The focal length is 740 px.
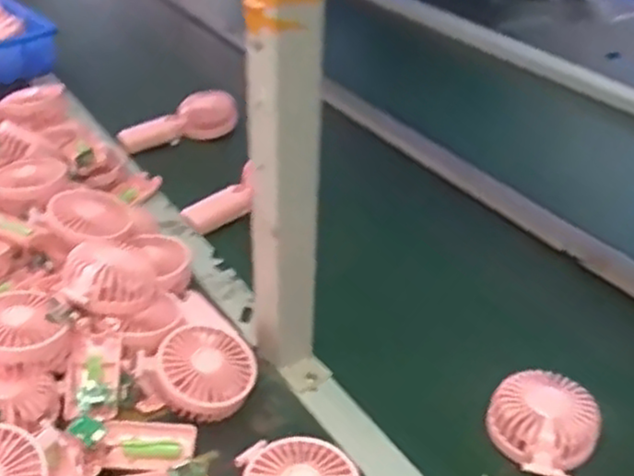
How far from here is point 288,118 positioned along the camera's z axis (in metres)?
0.557

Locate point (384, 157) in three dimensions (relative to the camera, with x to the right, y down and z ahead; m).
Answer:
(0.076, -0.092, 0.859)

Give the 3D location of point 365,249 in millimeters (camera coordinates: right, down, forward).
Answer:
(57, 14, 895)

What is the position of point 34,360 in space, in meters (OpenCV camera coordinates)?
(-0.241, 0.104, 0.605)

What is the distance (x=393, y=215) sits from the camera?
887mm

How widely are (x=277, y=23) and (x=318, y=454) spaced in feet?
1.068

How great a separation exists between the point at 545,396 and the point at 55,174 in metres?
0.581

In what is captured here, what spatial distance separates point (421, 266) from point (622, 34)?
85.5 centimetres

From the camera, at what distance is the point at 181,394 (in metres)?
0.613

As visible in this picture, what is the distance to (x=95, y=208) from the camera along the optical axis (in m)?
0.782

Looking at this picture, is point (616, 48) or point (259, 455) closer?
point (259, 455)

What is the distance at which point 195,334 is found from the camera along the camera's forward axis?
26.58 inches

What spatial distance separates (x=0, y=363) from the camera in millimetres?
588

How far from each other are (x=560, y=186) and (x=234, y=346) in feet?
2.556

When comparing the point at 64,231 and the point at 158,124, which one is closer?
the point at 64,231

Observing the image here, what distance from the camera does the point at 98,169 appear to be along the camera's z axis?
2.976ft

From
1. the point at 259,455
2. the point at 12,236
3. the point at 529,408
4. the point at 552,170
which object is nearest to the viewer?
the point at 259,455

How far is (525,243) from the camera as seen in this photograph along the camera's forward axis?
910mm

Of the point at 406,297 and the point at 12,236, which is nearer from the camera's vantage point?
the point at 12,236

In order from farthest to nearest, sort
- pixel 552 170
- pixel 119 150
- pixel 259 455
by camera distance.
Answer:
pixel 552 170 > pixel 119 150 > pixel 259 455

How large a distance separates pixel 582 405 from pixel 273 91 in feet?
1.242

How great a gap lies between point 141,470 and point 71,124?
1.928 ft

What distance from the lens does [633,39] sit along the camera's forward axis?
1.482 m
